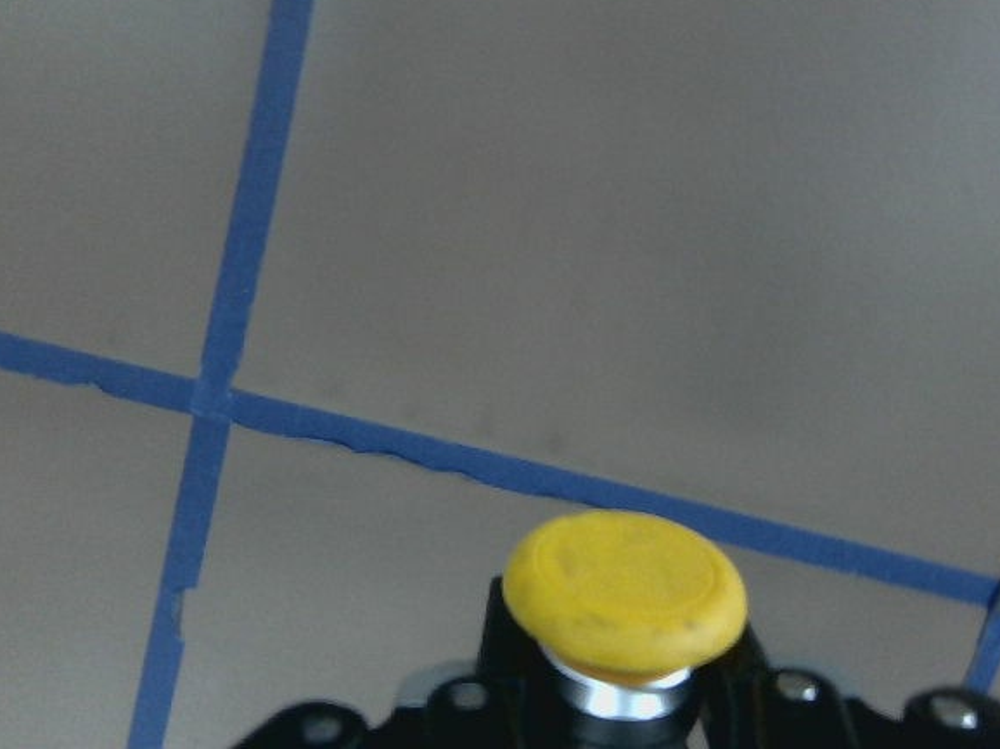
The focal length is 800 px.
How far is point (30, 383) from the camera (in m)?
0.211
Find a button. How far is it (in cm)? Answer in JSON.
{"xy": [627, 594], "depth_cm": 12.3}
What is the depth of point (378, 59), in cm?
20.4
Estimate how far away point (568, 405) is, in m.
0.223
